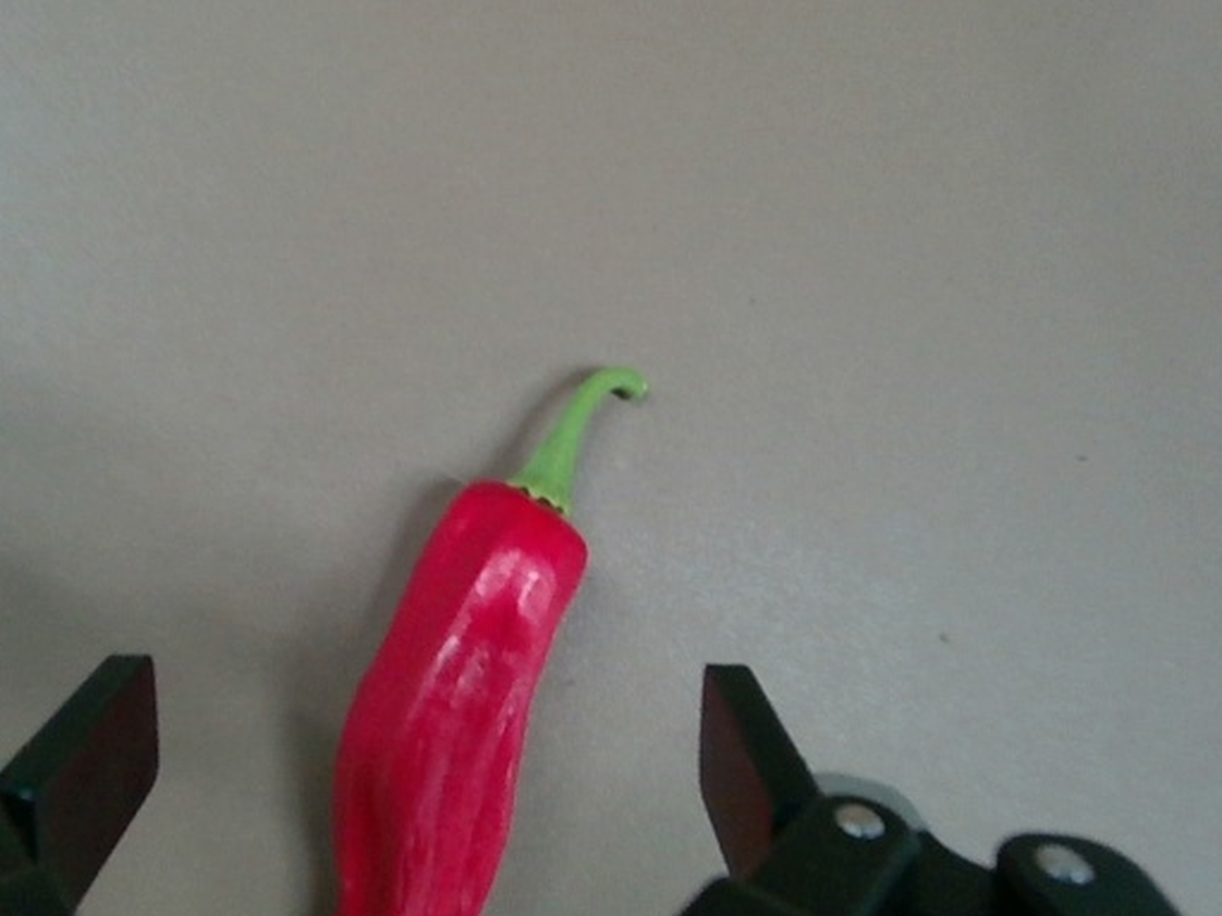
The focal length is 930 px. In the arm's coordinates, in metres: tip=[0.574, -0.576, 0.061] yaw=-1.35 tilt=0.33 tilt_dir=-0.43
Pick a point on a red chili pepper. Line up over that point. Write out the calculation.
Red chili pepper: at (429, 752)
Going straight down, the gripper lands at: (411, 690)
Gap right in the picture ≈ 0.003 m
Gap up in the picture ≈ -0.013 m
Picture right, in the arm's axes = (cos(yaw), sin(yaw)) = (cos(-1.35), sin(-1.35)) = (0.219, -0.976)
Picture up, in the arm's axes = (-sin(yaw), cos(yaw)) = (0.976, 0.219)
Move = gap right × picture right + gap up × picture up = 0.003 × (0.219, -0.976) + (-0.013) × (0.976, 0.219) = (-0.012, -0.006) m
New position = tip + move = (0.574, -0.576) + (-0.012, -0.006) = (0.562, -0.582) m
Distance to move = √((-0.012)² + (-0.006)²) = 0.013 m
Lined up before the move (within 0.02 m)? 0.013 < 0.02, so yes
